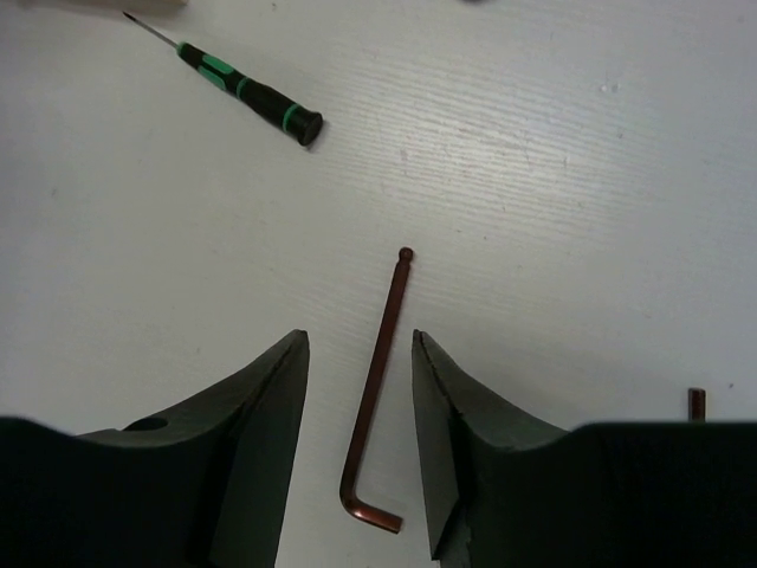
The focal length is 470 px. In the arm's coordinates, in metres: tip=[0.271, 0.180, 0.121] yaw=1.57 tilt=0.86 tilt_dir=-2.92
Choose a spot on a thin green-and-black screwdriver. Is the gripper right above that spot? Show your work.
Thin green-and-black screwdriver: at (290, 117)
Spot straight below the gripper: (415, 311)
Gap right in the picture ≈ -0.066 m
Gap up in the picture ≈ 0.104 m
Picture right, in the arm's axes = (cos(yaw), sin(yaw)) = (cos(1.57), sin(1.57)) = (0.001, 1.000)
Picture up, in the arm's axes = (-sin(yaw), cos(yaw)) = (-1.000, 0.001)
Move = gap right × picture right + gap up × picture up = -0.066 × (0.001, 1.000) + 0.104 × (-1.000, 0.001) = (-0.104, -0.066) m
New position = tip + move = (0.271, 0.180) + (-0.104, -0.066) = (0.167, 0.114) m
Distance to move = √((-0.104)² + (-0.066)²) = 0.123 m
Lined up (within 0.02 m)? 0.123 ≥ 0.02, so no
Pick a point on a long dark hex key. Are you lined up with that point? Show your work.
Long dark hex key: at (363, 511)
Spot straight below the gripper: (415, 311)
Gap right in the picture ≈ -0.029 m
Gap up in the picture ≈ -0.119 m
Picture right, in the arm's axes = (cos(yaw), sin(yaw)) = (cos(1.57), sin(1.57)) = (0.001, 1.000)
Picture up, in the arm's axes = (-sin(yaw), cos(yaw)) = (-1.000, 0.001)
Move = gap right × picture right + gap up × picture up = -0.029 × (0.001, 1.000) + (-0.119) × (-1.000, 0.001) = (0.119, -0.029) m
New position = tip + move = (0.271, 0.180) + (0.119, -0.029) = (0.390, 0.151) m
Distance to move = √(0.119² + (-0.029)²) = 0.122 m
Lined up (within 0.02 m)? 0.122 ≥ 0.02, so no
